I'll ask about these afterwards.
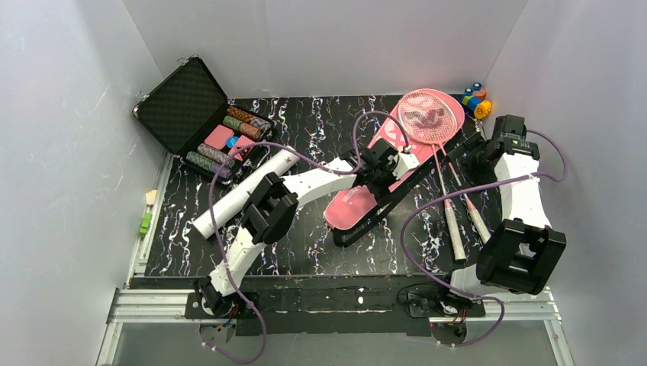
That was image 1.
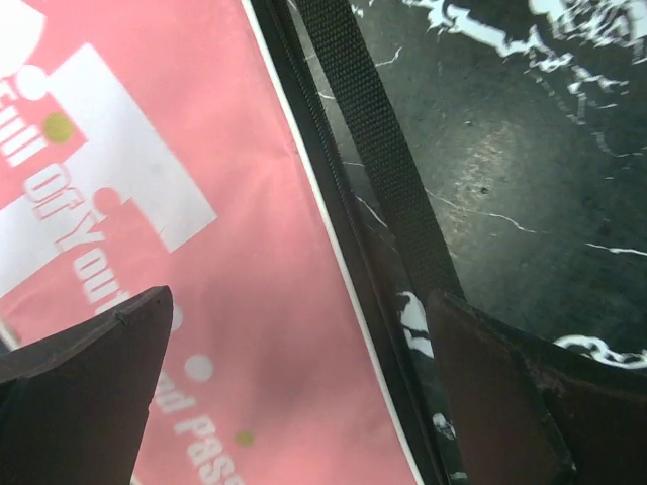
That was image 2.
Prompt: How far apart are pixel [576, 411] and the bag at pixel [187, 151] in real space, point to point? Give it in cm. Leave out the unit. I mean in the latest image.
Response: 14.8

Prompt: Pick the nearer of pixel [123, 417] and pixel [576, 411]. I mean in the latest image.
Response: pixel [576, 411]

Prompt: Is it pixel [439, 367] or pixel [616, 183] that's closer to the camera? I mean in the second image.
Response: pixel [439, 367]

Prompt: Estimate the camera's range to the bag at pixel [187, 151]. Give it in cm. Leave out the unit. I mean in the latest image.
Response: 16.7

